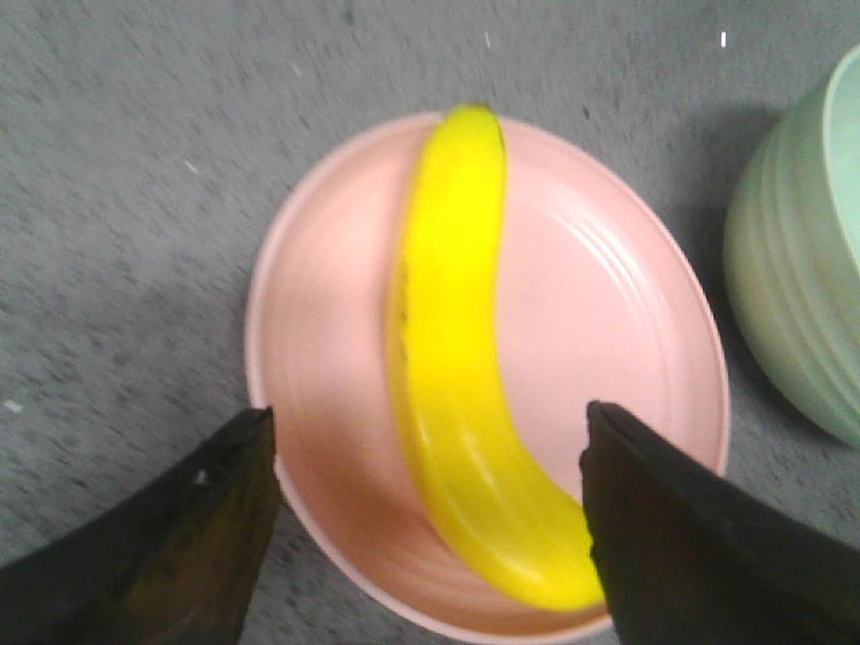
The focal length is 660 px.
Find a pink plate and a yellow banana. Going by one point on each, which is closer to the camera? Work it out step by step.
Pink plate: at (605, 315), depth ≈ 28.9 cm
Yellow banana: at (515, 527), depth ≈ 20.0 cm
Depths: 20.0 < 28.9
Answer: yellow banana
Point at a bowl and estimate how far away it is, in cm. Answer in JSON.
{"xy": [793, 225], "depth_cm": 25.4}
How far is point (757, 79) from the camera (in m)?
0.41
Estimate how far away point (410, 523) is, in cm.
22.6
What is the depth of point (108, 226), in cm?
22.1
